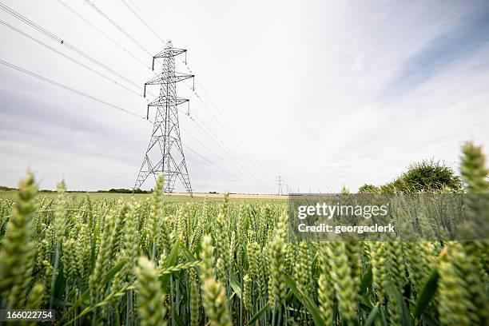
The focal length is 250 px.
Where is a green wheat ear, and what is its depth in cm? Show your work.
Position in the image: (474, 168)
Endpoints: (469, 142), (479, 192)
Apparent size = √((479 − 469)² + (192 − 142)²) = 51 px
Actual size ≈ 8.0 cm
Depth = focal length × actual size ÷ apparent size = 250 × 8.0 ÷ 51 = 39.2 cm
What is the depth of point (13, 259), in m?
0.398
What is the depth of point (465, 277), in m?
0.396
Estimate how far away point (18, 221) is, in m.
0.399
